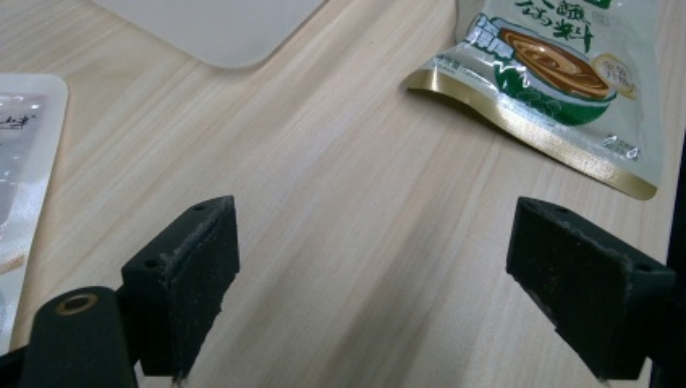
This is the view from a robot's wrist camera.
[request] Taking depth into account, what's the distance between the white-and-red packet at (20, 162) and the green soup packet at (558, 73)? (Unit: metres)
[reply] 0.228 m
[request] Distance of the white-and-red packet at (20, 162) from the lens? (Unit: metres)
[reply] 0.128 m
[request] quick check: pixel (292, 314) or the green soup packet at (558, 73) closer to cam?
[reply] pixel (292, 314)
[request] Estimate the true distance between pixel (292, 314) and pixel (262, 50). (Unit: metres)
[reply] 0.119 m
